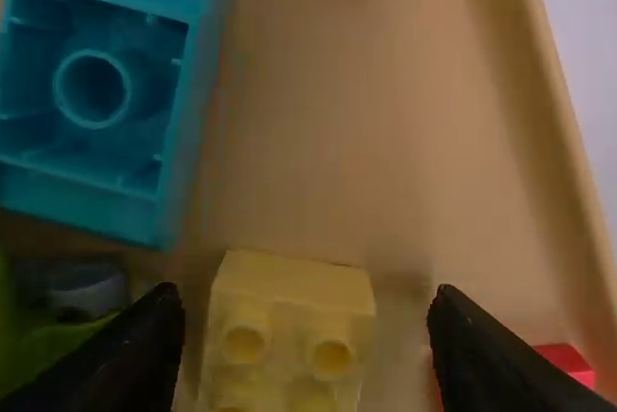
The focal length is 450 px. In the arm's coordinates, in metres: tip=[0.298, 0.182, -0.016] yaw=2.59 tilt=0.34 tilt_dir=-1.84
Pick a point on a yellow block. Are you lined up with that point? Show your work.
Yellow block: at (289, 332)
Going straight down, the gripper lands at: (304, 310)
Error right in the picture ≈ -0.002 m
Error up in the picture ≈ 0.001 m
Picture right, in the arm's axes = (cos(yaw), sin(yaw)) = (cos(2.59), sin(2.59)) = (-0.852, 0.524)
Picture up, in the arm's axes = (-sin(yaw), cos(yaw)) = (-0.524, -0.852)
Move = error right × picture right + error up × picture up = -0.002 × (-0.852, 0.524) + 0.001 × (-0.524, -0.852) = (0.001, -0.002) m
Goal = tip + move = (0.298, 0.182) + (0.001, -0.002) = (0.299, 0.180) m
Distance to move = √(0.001² + (-0.002)²) = 0.002 m
Lined up (within 0.02 m)? 0.002 < 0.02, so yes
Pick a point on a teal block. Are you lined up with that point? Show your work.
Teal block: at (92, 86)
Going straight down, the gripper lands at: (304, 310)
Error right in the picture ≈ -0.036 m
Error up in the picture ≈ 0.047 m
Picture right, in the arm's axes = (cos(yaw), sin(yaw)) = (cos(2.59), sin(2.59)) = (-0.852, 0.524)
Picture up, in the arm's axes = (-sin(yaw), cos(yaw)) = (-0.524, -0.852)
Move = error right × picture right + error up × picture up = -0.036 × (-0.852, 0.524) + 0.047 × (-0.524, -0.852) = (0.006, -0.059) m
Goal = tip + move = (0.298, 0.182) + (0.006, -0.059) = (0.304, 0.123) m
Distance to move = √(0.006² + (-0.059)²) = 0.059 m
Lined up (within 0.02 m)? 0.059 ≥ 0.02, so no
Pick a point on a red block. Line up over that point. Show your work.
Red block: at (580, 360)
Going straight down, the gripper lands at: (304, 310)
Error right in the picture ≈ 0.061 m
Error up in the picture ≈ -0.014 m
Picture right, in the arm's axes = (cos(yaw), sin(yaw)) = (cos(2.59), sin(2.59)) = (-0.852, 0.524)
Picture up, in the arm's axes = (-sin(yaw), cos(yaw)) = (-0.524, -0.852)
Move = error right × picture right + error up × picture up = 0.061 × (-0.852, 0.524) + (-0.014) × (-0.524, -0.852) = (-0.045, 0.044) m
Goal = tip + move = (0.298, 0.182) + (-0.045, 0.044) = (0.253, 0.226) m
Distance to move = √((-0.045)² + 0.044²) = 0.063 m
Lined up already (within 0.02 m)? 0.063 ≥ 0.02, so no
